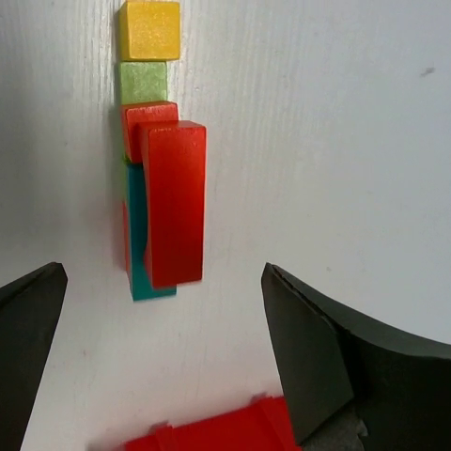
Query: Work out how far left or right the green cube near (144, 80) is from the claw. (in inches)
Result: left 0.5 in
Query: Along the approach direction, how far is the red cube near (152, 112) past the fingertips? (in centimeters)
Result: approximately 6.9 cm
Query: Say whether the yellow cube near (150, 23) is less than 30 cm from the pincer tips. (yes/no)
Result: yes
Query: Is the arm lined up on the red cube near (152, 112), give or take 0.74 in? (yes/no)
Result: no
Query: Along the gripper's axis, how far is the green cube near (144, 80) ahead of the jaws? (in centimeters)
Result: approximately 9.6 cm
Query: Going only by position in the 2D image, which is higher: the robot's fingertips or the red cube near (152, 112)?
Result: the red cube near (152, 112)
